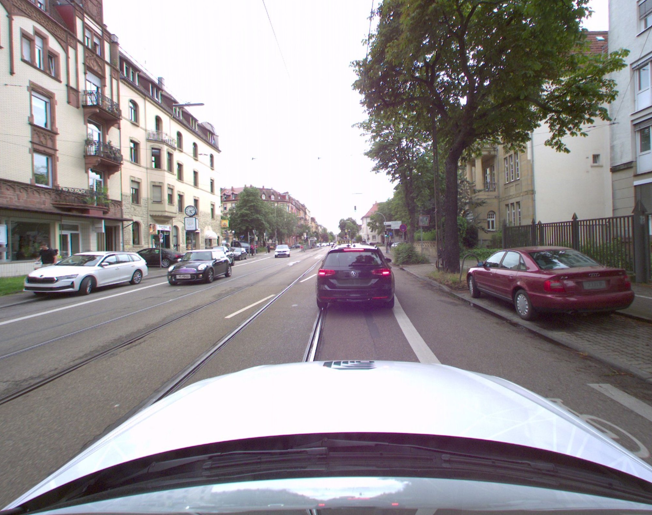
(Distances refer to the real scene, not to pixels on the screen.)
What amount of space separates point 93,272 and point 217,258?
4425 mm

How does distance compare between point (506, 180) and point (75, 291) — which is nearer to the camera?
point (75, 291)

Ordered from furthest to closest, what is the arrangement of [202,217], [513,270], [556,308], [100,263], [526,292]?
1. [202,217]
2. [100,263]
3. [513,270]
4. [526,292]
5. [556,308]

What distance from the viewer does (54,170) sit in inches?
798

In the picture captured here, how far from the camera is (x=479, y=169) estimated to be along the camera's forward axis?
1077 inches

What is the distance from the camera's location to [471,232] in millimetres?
27848

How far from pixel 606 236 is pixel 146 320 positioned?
13233 millimetres

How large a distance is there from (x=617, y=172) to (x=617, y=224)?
357 inches

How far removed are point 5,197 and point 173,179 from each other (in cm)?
1530

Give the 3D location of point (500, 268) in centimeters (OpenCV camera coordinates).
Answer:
(408, 23, 709)

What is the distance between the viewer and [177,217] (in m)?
34.7

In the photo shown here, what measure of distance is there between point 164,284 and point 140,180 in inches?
745

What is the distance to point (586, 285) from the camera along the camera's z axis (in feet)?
17.2

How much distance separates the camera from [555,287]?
5.36 metres

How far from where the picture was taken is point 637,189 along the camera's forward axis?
1420cm

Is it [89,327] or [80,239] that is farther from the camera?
[80,239]

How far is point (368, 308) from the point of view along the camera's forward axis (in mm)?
6644

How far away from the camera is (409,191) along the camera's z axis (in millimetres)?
21943

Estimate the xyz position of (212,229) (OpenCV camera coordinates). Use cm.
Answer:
(-1538, -383, 4390)

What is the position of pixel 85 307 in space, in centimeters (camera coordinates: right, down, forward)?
(-647, 132, 901)

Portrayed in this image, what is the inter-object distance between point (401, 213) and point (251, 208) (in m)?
30.6

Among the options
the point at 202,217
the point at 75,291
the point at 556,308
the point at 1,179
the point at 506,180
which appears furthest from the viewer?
the point at 202,217

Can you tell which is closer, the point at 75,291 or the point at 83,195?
the point at 75,291
